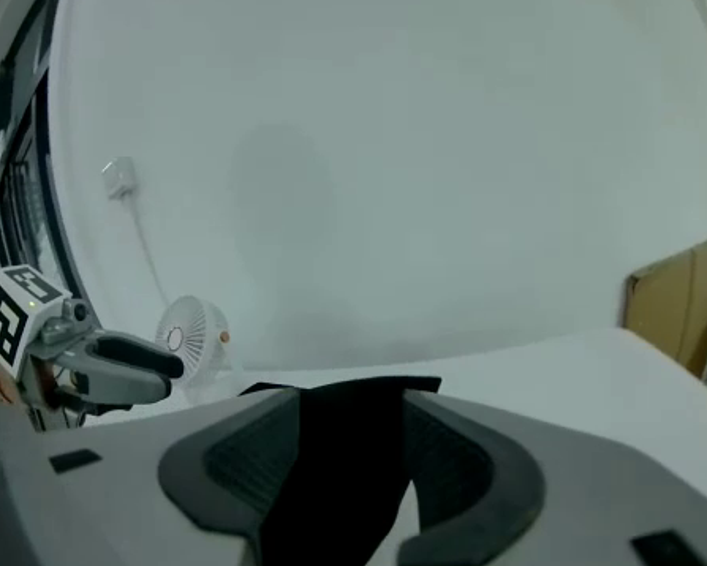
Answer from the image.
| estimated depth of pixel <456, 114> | 0.33m |
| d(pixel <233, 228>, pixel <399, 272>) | 0.33m |
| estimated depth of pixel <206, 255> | 0.46m |
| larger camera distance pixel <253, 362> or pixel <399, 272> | pixel <253, 362> |
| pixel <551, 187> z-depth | 0.34m |
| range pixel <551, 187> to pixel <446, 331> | 0.34m |
